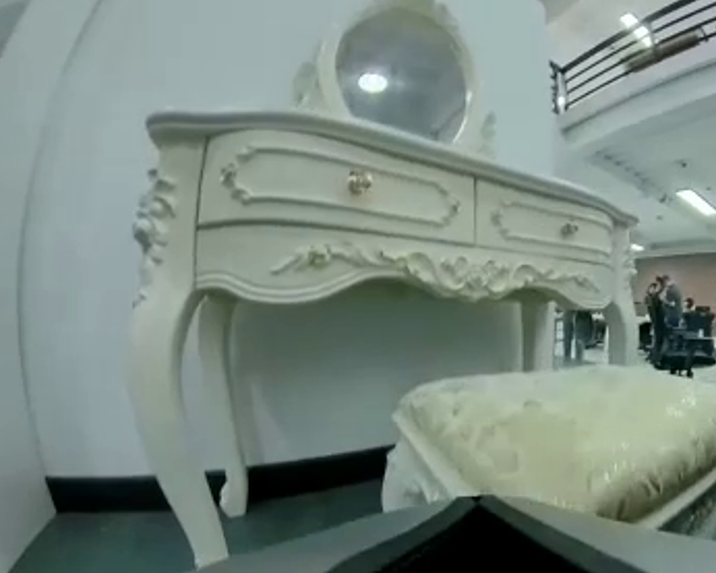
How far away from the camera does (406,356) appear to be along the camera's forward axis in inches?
32.94

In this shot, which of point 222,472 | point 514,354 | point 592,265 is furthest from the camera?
point 514,354

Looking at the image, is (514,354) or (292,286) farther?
(514,354)

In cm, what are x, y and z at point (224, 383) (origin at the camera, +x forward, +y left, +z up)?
(70.0, 30.8, -20.5)

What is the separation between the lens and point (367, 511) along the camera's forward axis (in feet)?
2.100

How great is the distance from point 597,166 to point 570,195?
11.084 ft

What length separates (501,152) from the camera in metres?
0.916

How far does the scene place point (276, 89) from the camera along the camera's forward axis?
0.792 m

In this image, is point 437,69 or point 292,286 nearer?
point 292,286

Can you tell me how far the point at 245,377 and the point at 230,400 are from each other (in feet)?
0.215

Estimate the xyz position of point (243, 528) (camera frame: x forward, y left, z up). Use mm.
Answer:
(611, 305, -527)

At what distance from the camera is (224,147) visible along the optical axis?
1.285 feet

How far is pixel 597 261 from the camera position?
515 millimetres

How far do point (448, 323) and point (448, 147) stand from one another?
533mm

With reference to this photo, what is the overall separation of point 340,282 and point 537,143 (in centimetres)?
95.3

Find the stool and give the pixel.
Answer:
[578,431]

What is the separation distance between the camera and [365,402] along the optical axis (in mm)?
805

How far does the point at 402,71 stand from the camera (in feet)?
2.967
